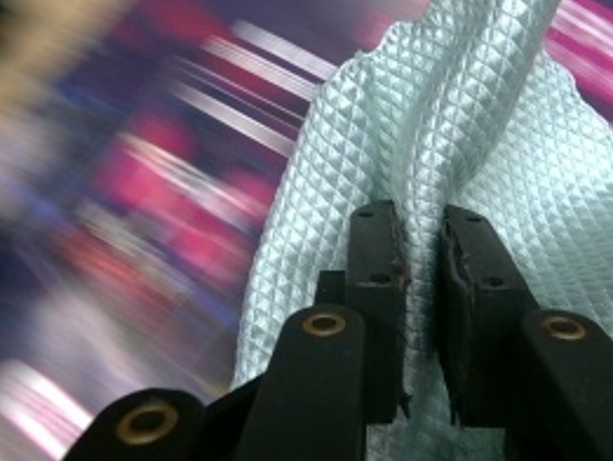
Q1. I need the depth offset of the spot at (69,226) relative to the spot at (365,259), please. Measure in centimeters. A rough figure will do. Answer in JSON.
A1. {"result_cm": 5}

Q2. What distance separates the spot at (38,231) from the camera? Measure in centimeters. A rough figure will do. Answer in JSON.
A2. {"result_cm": 12}

Q3. I'd like the distance from the camera to the spot at (517,318). Measure in centimeters. A rough figure will do. Answer in JSON.
A3. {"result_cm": 7}

Q4. At what distance from the camera does the spot at (57,226) appear? Measure in centimeters. A rough figure will do. Answer in JSON.
A4. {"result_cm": 12}

Q5. Depth of the spot at (508,353) from the viewer? Measure in centimeters. A rough figure will do. Answer in JSON.
A5. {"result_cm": 7}

Q6. Tell me how far into the scene the spot at (550,339) sits, measured from the camera. Measure in centimeters. A rough figure will do. Answer in JSON.
A6. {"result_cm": 6}

Q7. How far from the spot at (38,231) is the spot at (365,259)? Measure in centimeters. A rough figure will do. Answer in JSON.
A7. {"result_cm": 8}

